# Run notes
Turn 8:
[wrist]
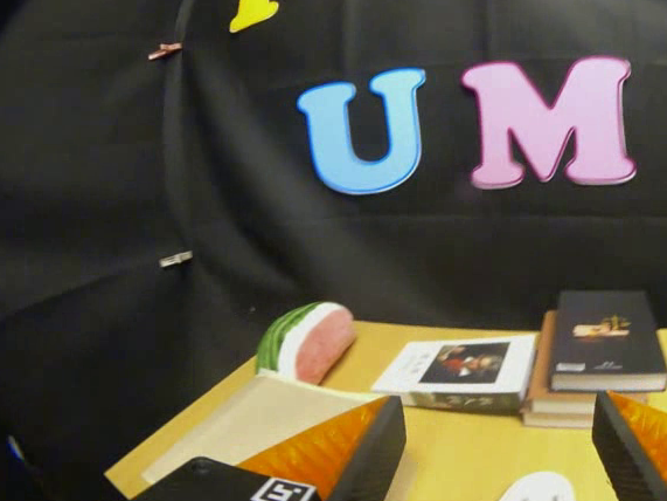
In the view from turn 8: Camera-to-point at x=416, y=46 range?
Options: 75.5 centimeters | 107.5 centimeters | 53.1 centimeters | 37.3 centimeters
75.5 centimeters

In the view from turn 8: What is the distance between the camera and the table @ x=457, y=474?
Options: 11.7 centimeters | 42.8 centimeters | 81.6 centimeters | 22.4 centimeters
42.8 centimeters

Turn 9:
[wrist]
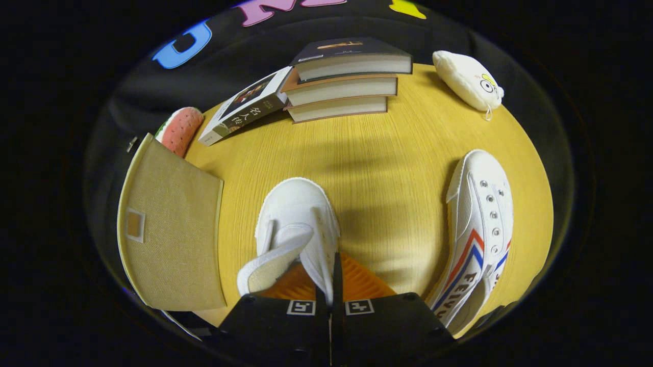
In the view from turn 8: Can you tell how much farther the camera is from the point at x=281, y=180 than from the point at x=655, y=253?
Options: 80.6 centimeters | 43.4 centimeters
43.4 centimeters

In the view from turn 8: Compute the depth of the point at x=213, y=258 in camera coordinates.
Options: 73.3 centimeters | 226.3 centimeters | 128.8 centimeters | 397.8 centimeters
128.8 centimeters

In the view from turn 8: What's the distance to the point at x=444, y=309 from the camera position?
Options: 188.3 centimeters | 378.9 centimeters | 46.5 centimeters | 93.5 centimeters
93.5 centimeters

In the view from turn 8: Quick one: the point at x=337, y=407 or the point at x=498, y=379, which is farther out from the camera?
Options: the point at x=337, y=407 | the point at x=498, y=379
the point at x=498, y=379

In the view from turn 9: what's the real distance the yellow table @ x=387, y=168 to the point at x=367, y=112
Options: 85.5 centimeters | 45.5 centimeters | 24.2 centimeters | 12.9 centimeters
12.9 centimeters

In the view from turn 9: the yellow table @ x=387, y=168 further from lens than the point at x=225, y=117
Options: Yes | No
No

